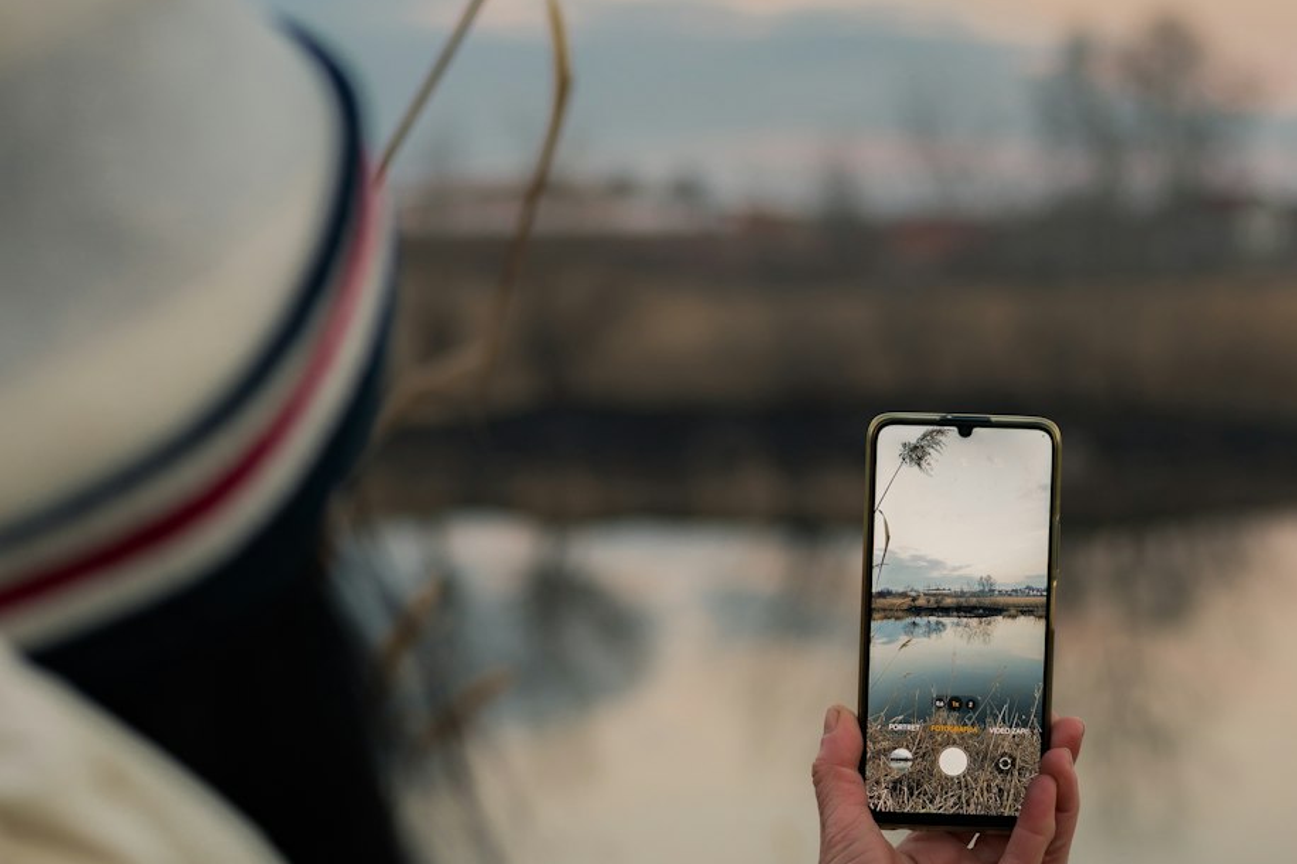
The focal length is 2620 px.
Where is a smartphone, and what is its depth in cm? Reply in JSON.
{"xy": [956, 615], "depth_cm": 106.8}
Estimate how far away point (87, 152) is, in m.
0.674
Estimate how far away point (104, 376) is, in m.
0.676
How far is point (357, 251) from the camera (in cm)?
71.5
